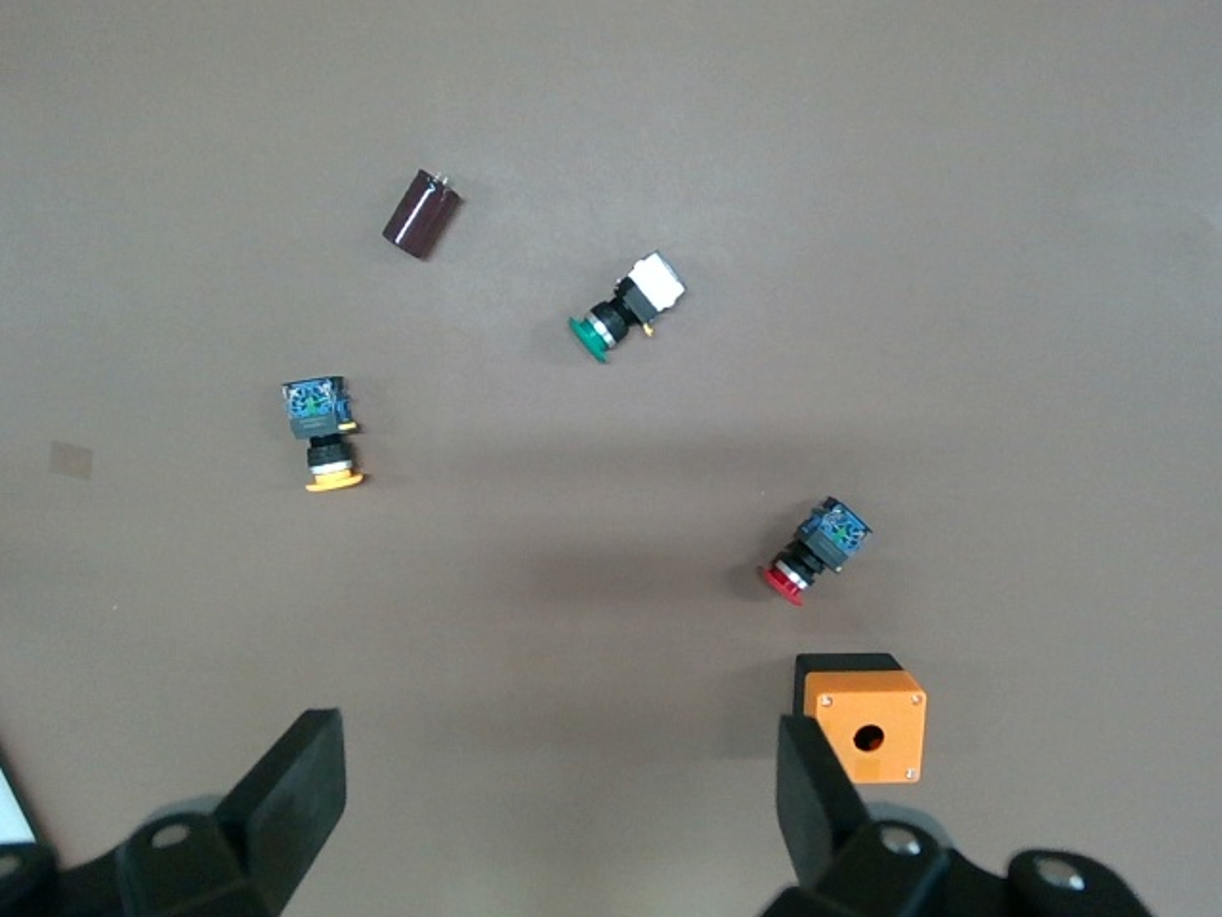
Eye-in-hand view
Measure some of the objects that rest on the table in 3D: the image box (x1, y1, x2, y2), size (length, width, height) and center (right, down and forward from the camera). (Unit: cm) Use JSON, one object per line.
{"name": "dark brown cylindrical capacitor", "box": [382, 170, 462, 260], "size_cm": [5.1, 3.1, 2.5], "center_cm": [-12.6, -16.4, 49.9]}

